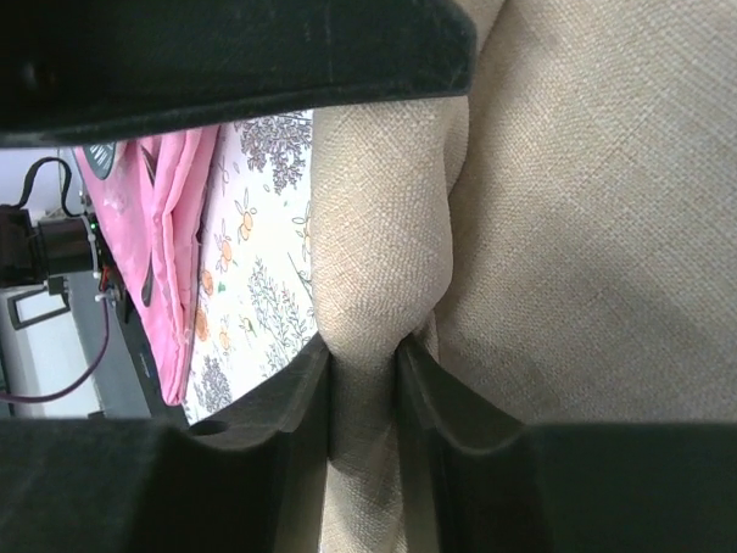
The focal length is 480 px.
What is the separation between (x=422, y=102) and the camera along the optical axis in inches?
3.86

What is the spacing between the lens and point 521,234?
118 mm

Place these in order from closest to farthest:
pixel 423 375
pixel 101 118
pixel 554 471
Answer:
pixel 554 471, pixel 101 118, pixel 423 375

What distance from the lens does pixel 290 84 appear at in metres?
0.08

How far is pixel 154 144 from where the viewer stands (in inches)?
11.96

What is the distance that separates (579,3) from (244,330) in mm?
221

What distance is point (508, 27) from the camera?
4.35 inches

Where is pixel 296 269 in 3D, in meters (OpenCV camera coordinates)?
(-0.031, -0.003, 0.209)

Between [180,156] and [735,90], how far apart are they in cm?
22.1

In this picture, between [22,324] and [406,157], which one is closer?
[406,157]

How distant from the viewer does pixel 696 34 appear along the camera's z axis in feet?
0.27

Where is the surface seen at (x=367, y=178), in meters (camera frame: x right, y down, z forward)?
(0.000, -0.022, 0.106)

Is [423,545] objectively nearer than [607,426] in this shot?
No

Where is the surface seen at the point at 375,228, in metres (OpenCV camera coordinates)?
(0.002, -0.011, 0.108)

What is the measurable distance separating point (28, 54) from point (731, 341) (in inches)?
5.02

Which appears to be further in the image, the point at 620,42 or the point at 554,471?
the point at 620,42

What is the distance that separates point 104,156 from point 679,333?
1.323ft

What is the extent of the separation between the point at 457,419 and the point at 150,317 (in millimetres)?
387

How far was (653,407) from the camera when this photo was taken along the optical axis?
0.10 metres

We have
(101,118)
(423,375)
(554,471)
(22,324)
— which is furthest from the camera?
(22,324)

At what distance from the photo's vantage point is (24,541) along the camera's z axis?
3.0 cm

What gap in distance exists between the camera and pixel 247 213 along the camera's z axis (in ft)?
0.78

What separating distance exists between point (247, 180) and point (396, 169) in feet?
0.48
